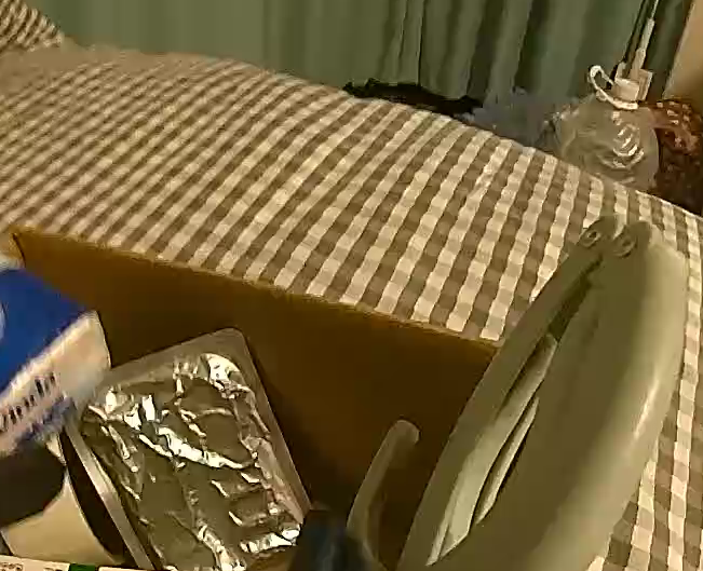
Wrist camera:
Is the spot at (228,54) further back in the scene than the spot at (144,483)?
Answer:
yes
Is the spot at (106,96) further back in the scene than the spot at (351,194)?
Answer:
yes
Is the spot at (202,495) further back in the scene than the spot at (171,84)?
Answer:
no
Judging from the image, how far is the spot at (144,483) from the spot at (351,194)? A rough figure will do.
Answer:
roughly 25 centimetres
The spot at (180,470) — depth? A rough figure will do.
Answer:
roughly 21 centimetres
